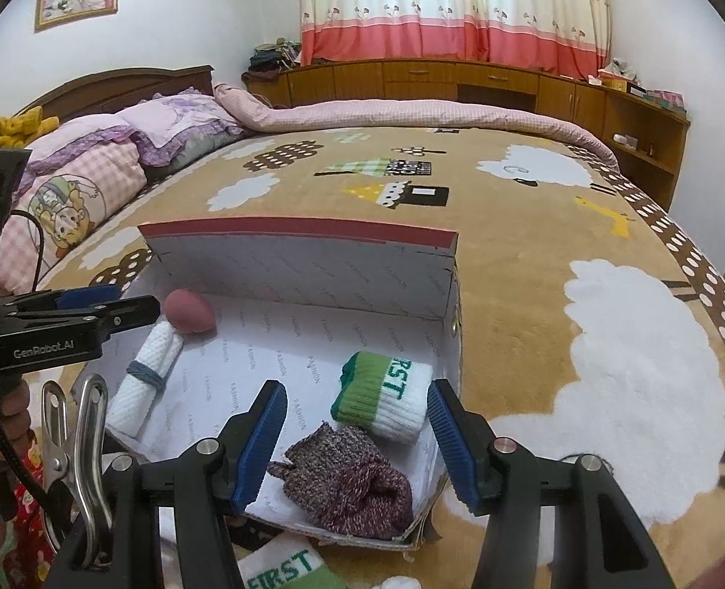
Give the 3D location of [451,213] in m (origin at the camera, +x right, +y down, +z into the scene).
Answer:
(0.123, -0.112, 0.407)

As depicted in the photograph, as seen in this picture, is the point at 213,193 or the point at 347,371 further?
the point at 213,193

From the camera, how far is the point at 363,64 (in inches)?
71.48

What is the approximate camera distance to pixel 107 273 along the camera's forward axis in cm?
40.1

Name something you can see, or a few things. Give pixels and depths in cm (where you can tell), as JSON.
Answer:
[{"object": "metal clip", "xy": [78, 436]}, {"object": "maroon knit sock", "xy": [348, 481], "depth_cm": 12.3}, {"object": "green-and-white rolled sock", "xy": [384, 394], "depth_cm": 15.6}]

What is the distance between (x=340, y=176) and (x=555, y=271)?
0.425 metres

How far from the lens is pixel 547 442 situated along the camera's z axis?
0.155m

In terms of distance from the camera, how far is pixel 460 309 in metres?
0.170

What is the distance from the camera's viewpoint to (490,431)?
81mm

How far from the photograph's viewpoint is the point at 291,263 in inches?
8.77

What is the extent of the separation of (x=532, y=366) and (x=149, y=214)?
81.0 cm

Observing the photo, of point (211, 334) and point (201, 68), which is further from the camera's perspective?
point (201, 68)

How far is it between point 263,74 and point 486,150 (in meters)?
2.214

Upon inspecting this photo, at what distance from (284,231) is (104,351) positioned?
0.648ft

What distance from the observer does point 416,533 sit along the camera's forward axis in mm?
99

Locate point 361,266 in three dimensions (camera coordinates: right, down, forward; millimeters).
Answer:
(-1, -19, 206)

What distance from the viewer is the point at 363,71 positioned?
1.848 m
